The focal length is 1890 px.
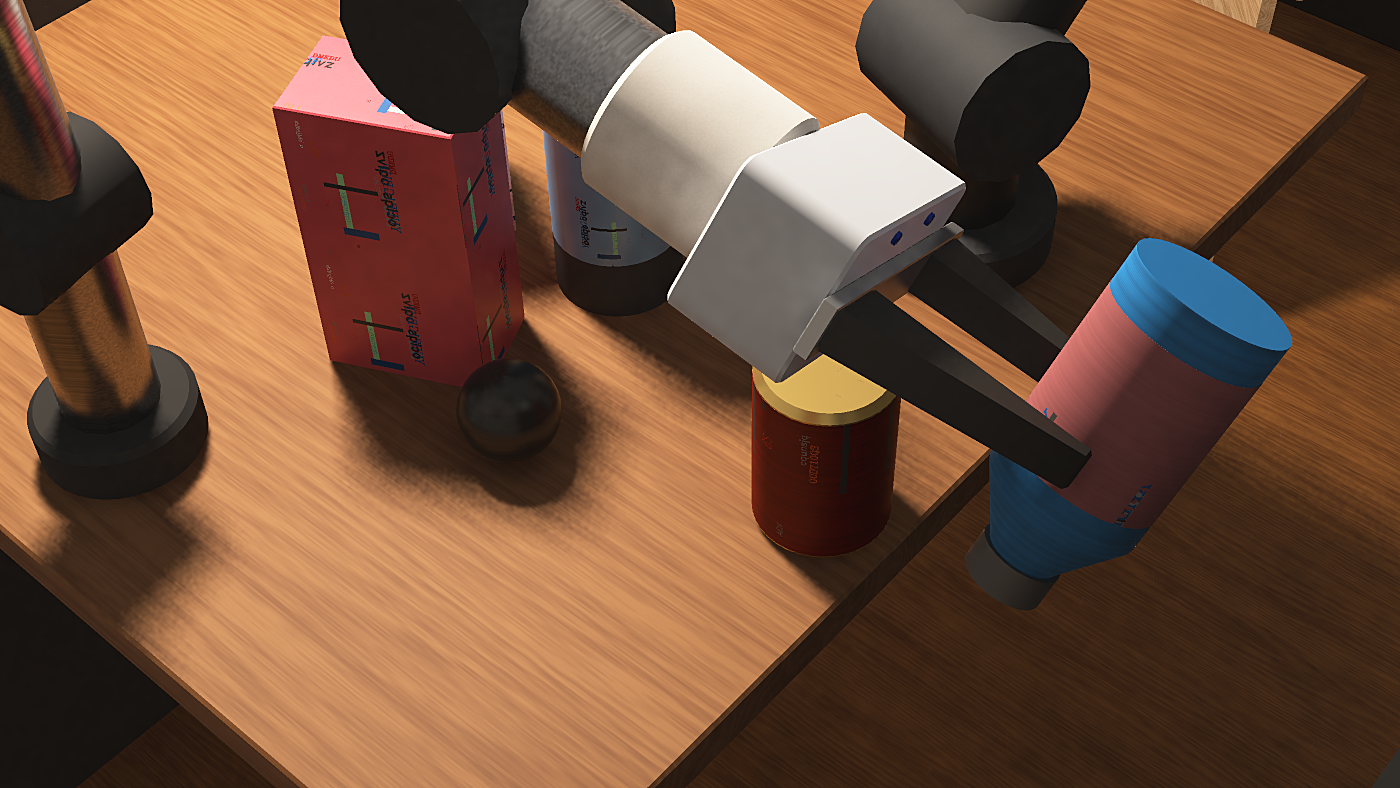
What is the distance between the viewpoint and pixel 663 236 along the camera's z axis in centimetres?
64.8

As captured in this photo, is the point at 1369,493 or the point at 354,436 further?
the point at 1369,493

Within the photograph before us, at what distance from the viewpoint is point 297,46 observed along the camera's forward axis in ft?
4.240

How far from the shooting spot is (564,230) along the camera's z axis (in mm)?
1075

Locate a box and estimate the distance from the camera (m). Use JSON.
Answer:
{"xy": [399, 225], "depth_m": 0.988}

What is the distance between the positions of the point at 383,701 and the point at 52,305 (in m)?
0.255

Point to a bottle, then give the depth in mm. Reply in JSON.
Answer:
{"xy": [1131, 415], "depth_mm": 587}

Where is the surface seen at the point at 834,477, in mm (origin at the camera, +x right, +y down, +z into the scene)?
(66, 41, 932)

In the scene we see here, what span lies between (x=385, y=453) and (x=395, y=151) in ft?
0.586

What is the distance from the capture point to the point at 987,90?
39.39 inches

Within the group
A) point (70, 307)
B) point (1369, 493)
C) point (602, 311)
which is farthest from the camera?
point (1369, 493)

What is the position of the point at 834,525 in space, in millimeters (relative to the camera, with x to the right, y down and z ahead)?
(68, 67, 959)

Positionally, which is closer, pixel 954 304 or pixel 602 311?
pixel 954 304

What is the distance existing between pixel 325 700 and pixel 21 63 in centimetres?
33.2

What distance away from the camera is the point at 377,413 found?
105.8cm

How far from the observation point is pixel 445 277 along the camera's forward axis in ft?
3.304

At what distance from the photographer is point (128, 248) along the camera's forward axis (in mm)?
1155

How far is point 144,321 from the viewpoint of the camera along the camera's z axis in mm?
1111

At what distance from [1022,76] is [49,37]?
692 mm
